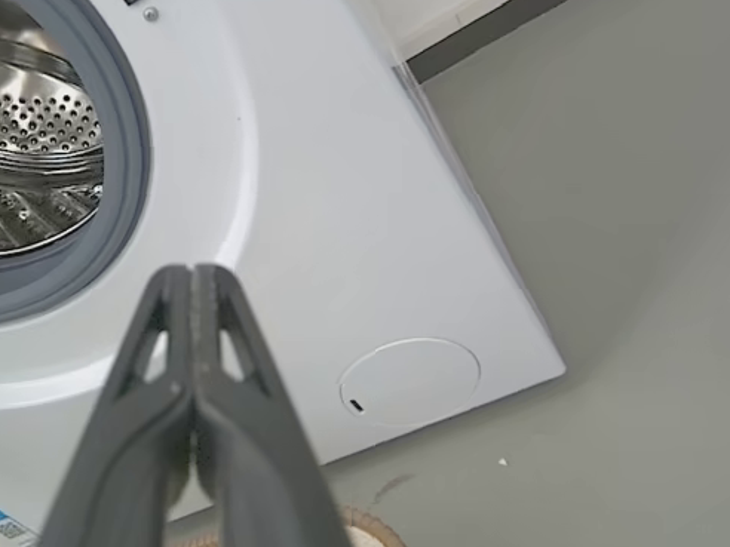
When the spot at (684,116) and the spot at (195,229) are compared by distance to the camera, the closer is the spot at (195,229).
The estimated depth of the spot at (272,246) from the camera is 52.9 cm.
The depth of the spot at (97,279) is 54.5 cm.
The estimated depth of the spot at (405,160) from the camera is 50.1 cm.
The depth of the spot at (339,189) is 50.6 cm.
Judging by eye, the spot at (209,175) is 50.1 cm from the camera.
